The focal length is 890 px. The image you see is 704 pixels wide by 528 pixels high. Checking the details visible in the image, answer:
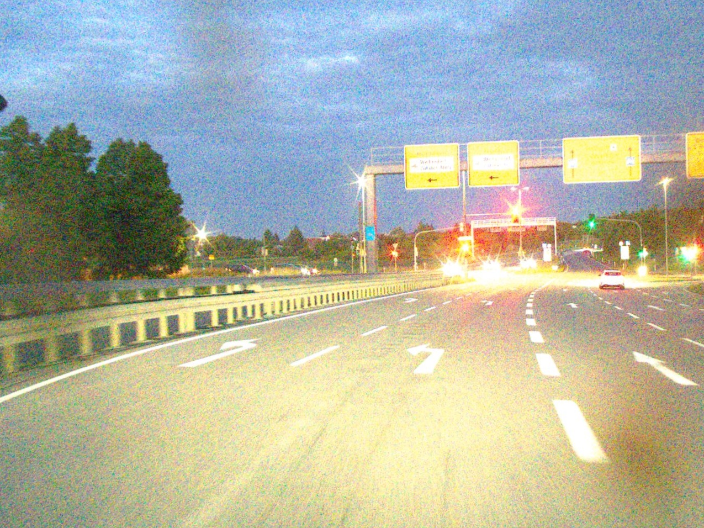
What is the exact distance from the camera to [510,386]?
12.0 meters

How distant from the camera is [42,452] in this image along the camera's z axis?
7.76 m

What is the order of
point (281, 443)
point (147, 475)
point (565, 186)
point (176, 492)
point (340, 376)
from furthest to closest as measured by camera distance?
point (565, 186), point (340, 376), point (281, 443), point (147, 475), point (176, 492)

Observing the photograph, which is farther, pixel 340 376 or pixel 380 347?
pixel 380 347

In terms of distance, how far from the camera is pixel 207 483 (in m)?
6.54

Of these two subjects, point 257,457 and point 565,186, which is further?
point 565,186

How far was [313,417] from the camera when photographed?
9.38 metres

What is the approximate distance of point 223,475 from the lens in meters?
6.79

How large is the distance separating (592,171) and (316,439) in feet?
135

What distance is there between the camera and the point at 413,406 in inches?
393

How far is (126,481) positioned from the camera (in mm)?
6630

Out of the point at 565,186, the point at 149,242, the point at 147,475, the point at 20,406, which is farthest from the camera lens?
the point at 149,242

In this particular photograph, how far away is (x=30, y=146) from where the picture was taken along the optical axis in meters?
57.6

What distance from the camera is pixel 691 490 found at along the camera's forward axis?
20.7 ft

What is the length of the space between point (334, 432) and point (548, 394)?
3862mm

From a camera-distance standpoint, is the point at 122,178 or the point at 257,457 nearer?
the point at 257,457

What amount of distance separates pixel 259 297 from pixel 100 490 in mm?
19069

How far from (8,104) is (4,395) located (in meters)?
75.5

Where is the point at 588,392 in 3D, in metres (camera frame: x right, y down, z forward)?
(3.09, 1.60, 11.50)

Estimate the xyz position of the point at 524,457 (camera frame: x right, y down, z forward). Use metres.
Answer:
(1.44, 1.54, 7.38)

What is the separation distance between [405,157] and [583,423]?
4259 centimetres

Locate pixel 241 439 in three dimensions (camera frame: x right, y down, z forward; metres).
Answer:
(-1.00, 1.52, 8.15)

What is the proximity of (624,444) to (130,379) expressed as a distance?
23.0ft
